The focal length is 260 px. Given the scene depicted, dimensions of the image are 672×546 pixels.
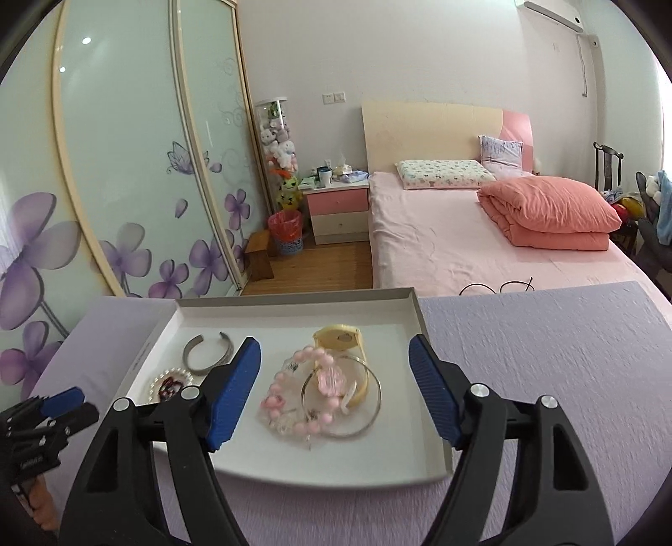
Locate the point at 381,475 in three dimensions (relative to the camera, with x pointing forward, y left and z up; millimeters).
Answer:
(150, -35, -154)

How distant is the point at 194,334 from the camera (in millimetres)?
305

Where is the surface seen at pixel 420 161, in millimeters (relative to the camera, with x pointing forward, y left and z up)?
(1733, -631, 829)

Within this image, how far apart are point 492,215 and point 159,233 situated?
5.275 ft

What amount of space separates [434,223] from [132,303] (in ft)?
3.883

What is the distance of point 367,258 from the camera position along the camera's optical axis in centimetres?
176.5

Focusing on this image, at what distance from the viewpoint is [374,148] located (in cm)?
181.6

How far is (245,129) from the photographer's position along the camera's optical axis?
1732 mm

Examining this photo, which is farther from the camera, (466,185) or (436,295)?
(466,185)

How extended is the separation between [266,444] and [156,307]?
0.327 m

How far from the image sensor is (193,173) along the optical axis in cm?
118.8

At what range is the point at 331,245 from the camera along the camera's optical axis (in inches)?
78.13

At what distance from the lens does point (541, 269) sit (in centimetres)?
77.0

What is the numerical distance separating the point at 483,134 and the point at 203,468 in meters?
2.305

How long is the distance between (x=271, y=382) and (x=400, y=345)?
0.453 feet

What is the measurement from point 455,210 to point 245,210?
55.12 inches

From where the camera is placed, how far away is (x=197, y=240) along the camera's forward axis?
124.9 cm

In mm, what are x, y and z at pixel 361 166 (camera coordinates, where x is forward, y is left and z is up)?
(1973, -210, 862)

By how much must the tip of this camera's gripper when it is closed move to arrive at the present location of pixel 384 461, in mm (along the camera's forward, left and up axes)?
(31, -37, -111)

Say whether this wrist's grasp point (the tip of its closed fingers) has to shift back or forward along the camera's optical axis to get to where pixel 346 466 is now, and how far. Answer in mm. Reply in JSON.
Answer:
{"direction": "forward", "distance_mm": 32}

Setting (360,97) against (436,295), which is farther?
(360,97)

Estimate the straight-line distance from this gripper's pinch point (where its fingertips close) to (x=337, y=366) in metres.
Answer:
0.087

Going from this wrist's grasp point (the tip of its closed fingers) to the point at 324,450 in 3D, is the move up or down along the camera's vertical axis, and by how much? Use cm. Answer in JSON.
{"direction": "down", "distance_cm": 10.8}

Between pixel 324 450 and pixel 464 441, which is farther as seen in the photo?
pixel 324 450

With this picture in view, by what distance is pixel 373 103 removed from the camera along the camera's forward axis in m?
1.637

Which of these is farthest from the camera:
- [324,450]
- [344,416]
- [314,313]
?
[314,313]

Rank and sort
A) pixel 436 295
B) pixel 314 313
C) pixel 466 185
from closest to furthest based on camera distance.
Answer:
pixel 314 313 → pixel 436 295 → pixel 466 185
